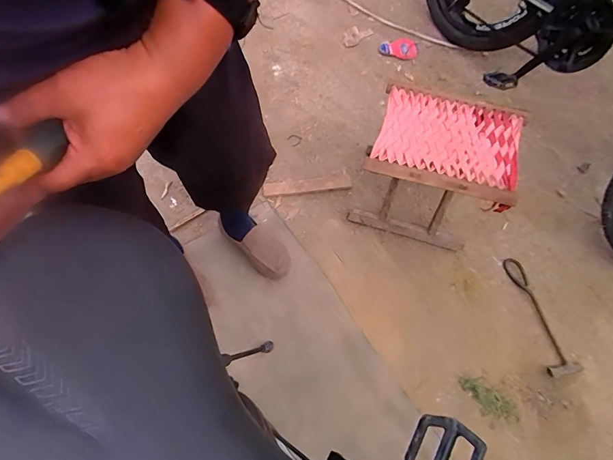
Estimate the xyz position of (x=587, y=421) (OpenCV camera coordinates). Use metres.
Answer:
(0.645, 0.441, 0.931)

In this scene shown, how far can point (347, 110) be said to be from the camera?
1.230m

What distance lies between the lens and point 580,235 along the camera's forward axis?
1.040 meters

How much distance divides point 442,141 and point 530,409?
0.662 m

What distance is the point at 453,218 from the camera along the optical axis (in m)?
1.073

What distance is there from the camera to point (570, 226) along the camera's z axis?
1.065 m

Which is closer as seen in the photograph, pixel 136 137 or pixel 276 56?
pixel 136 137

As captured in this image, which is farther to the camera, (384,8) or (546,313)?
(384,8)

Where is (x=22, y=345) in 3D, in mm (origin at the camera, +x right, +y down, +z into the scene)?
(-124, 51, 161)

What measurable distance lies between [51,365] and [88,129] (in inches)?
6.62

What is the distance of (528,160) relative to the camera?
117.3cm

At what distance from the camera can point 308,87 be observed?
128.9 centimetres

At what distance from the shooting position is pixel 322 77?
1280 millimetres

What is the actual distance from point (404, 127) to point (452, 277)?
416mm

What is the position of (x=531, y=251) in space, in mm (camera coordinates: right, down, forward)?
(582, 56, 1040)

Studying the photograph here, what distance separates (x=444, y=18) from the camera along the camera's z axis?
134.3 cm

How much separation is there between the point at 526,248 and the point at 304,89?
818 millimetres

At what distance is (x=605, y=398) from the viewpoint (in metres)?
0.931

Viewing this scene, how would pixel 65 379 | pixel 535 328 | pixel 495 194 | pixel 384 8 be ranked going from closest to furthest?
1. pixel 65 379
2. pixel 495 194
3. pixel 535 328
4. pixel 384 8

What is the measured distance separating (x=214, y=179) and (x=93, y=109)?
0.378 metres

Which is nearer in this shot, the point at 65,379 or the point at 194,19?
the point at 65,379

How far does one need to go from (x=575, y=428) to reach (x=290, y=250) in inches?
30.08

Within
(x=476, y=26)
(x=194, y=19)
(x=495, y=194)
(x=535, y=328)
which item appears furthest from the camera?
(x=476, y=26)
